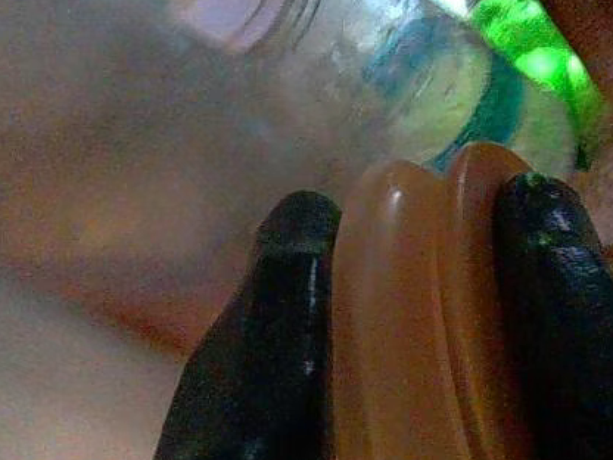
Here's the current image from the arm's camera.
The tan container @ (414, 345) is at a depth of 7 cm.
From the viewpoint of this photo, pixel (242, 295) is 7 cm away.
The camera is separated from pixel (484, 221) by 8 cm.
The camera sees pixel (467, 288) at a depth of 7 cm.
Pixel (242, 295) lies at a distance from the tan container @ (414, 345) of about 2 cm.
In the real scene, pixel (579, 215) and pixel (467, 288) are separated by 2 cm, point to point.
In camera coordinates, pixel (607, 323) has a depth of 6 cm.
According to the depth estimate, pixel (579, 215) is 8 cm from the camera.
